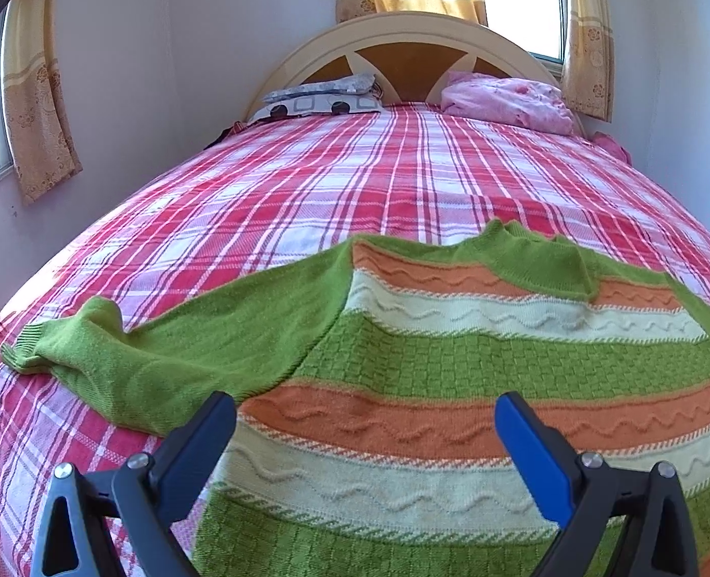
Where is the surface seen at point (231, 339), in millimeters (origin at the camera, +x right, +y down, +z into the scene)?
(-86, 35, 202)

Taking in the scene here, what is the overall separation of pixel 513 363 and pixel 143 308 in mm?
308

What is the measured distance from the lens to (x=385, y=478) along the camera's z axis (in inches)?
4.75

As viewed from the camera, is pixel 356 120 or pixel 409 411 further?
pixel 356 120

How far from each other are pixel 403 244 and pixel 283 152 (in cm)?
52.3

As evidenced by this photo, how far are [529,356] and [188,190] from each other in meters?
0.589

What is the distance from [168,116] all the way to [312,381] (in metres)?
1.971

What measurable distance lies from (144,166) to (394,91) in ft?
4.469

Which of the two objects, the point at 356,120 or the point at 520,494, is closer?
the point at 520,494

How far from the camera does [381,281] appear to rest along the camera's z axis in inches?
8.83

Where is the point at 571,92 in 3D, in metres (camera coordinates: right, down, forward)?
(1.094, -1.028, 1.064)

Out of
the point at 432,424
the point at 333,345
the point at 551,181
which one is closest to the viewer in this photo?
the point at 432,424

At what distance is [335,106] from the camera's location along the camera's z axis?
116.0 centimetres

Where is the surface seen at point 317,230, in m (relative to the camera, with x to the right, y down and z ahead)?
(-0.039, -0.060, 0.317)

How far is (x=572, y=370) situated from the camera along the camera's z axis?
0.487 ft

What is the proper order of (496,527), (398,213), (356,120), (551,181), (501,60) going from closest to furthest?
(496,527), (398,213), (551,181), (356,120), (501,60)

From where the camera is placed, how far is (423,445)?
0.132 m

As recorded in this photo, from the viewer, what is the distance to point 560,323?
180 mm

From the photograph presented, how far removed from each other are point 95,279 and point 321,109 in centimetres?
114.9

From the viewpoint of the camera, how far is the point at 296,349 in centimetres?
18.3

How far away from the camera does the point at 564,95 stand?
1.100 m

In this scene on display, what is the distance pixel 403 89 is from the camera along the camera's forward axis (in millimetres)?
1333

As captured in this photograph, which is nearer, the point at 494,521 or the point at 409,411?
the point at 494,521
